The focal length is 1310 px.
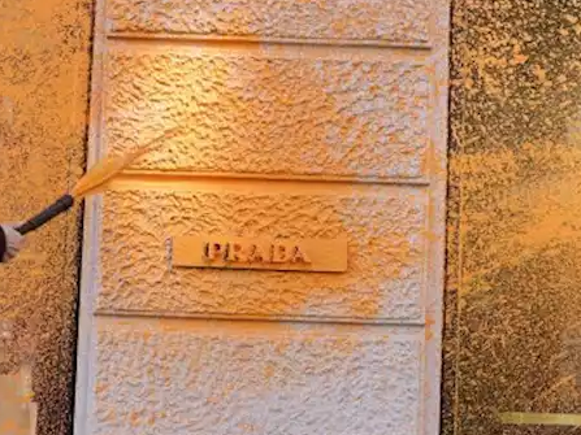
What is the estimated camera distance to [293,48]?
4.75 metres

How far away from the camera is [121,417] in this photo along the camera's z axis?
4534 mm

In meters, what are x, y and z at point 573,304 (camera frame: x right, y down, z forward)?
(1.04, 0.33, 5.02)

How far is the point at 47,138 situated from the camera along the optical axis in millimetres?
4810

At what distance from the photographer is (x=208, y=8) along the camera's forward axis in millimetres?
4718

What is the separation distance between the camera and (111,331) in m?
4.58

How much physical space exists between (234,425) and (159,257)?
2.12ft

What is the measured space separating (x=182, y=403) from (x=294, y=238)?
70 cm

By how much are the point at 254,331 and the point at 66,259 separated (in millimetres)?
743

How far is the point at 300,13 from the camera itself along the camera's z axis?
4.77m

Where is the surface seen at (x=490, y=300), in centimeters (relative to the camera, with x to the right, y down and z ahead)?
(73, 31, 495)

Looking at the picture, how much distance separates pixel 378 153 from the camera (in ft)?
15.6

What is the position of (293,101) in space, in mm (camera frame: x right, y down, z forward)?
(5, -411, 4729)

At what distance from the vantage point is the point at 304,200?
185 inches

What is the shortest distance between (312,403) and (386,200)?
766mm

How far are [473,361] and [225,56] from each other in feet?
4.71

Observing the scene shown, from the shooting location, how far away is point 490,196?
4999mm

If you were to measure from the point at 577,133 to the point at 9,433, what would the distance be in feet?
7.84
